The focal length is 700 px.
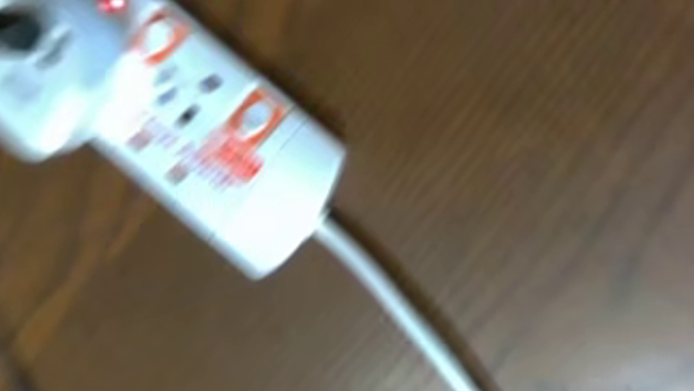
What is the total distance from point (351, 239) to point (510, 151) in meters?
0.075

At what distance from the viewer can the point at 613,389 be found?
1.017 ft

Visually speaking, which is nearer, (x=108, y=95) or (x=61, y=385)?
(x=108, y=95)

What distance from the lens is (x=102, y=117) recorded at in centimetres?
29.1

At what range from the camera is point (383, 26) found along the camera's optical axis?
0.981ft

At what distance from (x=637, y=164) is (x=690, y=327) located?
0.071 metres

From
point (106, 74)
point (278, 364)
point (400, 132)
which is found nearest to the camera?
point (106, 74)

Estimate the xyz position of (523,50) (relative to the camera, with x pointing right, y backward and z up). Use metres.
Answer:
(0.068, -0.293, 0.057)

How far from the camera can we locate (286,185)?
286 mm

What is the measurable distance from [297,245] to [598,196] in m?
0.122

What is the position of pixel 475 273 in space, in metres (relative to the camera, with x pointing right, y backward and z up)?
(0.054, -0.310, -0.034)

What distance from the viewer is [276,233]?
0.955ft

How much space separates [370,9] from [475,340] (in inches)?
5.86

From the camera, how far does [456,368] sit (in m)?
0.316

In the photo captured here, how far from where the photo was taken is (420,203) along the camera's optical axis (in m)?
0.309

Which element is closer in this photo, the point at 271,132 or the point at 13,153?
the point at 271,132

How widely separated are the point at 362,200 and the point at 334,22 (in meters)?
0.077

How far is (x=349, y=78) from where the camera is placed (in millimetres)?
304

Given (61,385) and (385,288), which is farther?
(61,385)

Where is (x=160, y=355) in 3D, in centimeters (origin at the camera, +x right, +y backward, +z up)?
(-9.4, -33.9, -8.1)

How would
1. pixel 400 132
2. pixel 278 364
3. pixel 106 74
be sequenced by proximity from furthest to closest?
pixel 278 364
pixel 400 132
pixel 106 74

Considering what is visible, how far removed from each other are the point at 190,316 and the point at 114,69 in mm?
125

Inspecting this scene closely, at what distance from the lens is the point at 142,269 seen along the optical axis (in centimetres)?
33.3
